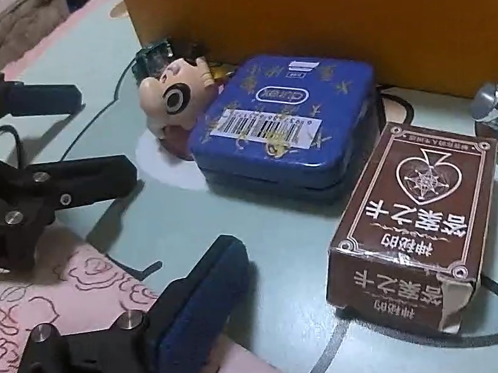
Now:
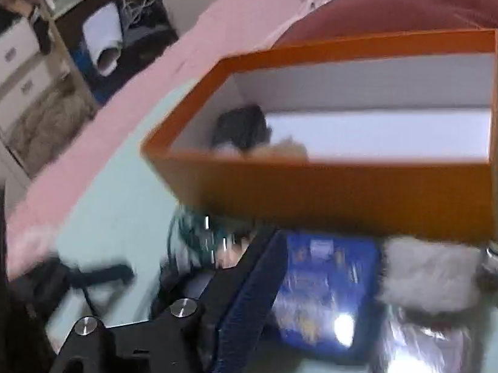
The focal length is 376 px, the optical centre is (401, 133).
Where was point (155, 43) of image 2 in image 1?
out of view
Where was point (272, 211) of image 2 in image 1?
[252, 34]
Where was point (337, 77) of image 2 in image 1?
out of view
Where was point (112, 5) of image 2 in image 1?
out of view
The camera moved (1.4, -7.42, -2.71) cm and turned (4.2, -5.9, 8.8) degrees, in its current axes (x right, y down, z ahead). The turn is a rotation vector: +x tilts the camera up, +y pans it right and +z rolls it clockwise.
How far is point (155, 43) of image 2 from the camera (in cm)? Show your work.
Same point in image 1: out of view, so can't triangulate
Estimated depth ≈ 146.7 cm
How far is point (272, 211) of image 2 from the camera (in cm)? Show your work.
Same point in image 1: (252, 34)
Lens distortion: too large to triangulate
Estimated depth ≈ 21.6 cm
